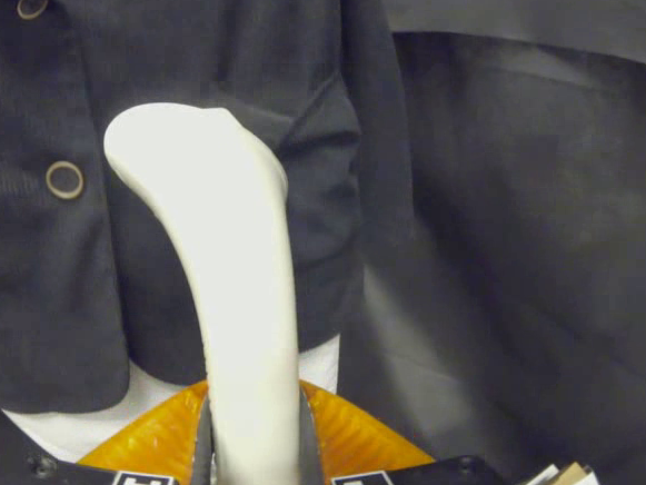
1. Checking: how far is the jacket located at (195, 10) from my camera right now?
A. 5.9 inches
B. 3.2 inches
A
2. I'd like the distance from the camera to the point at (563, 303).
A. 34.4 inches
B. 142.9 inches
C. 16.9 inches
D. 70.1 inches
C
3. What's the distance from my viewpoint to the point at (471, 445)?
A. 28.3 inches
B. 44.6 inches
A
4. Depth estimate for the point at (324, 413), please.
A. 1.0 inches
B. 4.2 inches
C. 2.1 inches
B
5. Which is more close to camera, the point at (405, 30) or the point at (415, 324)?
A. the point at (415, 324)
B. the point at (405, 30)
B
